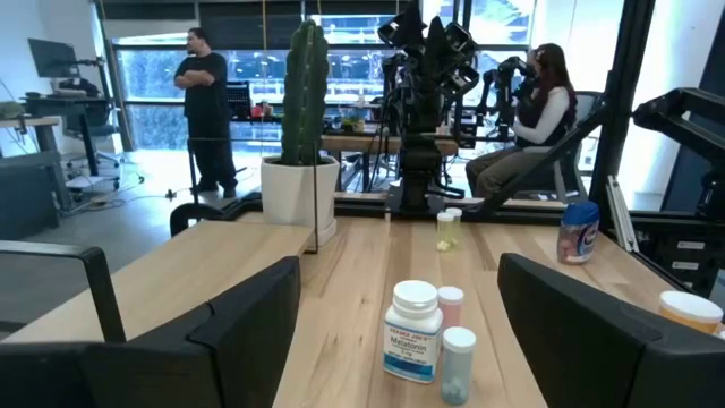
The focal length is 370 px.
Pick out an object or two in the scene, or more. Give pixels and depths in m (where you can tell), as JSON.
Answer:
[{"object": "person stands", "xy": [210, 108]}, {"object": "white bottle", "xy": [412, 332], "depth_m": 0.315}]

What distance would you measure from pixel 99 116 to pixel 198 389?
4580mm

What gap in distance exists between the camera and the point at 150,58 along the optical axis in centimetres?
436.0

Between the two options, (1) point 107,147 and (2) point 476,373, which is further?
(1) point 107,147

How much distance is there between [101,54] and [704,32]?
18.713ft

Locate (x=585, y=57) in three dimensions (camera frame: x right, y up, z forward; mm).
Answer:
(2198, 1509, 3642)

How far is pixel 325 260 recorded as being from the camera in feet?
1.90

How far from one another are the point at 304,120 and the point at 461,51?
267mm

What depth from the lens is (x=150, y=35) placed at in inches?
169.94

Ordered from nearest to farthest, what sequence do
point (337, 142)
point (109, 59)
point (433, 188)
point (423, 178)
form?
1. point (423, 178)
2. point (433, 188)
3. point (337, 142)
4. point (109, 59)

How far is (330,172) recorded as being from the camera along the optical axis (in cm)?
60.9

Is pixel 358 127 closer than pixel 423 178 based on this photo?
No

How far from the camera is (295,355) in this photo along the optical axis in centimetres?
36.8

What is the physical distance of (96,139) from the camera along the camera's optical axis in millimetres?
3801

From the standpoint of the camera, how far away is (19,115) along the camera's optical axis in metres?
3.00

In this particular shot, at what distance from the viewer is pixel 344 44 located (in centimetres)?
414.8

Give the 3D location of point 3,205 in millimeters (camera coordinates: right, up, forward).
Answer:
(-2598, 15, 2609)

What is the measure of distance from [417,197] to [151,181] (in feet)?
12.94
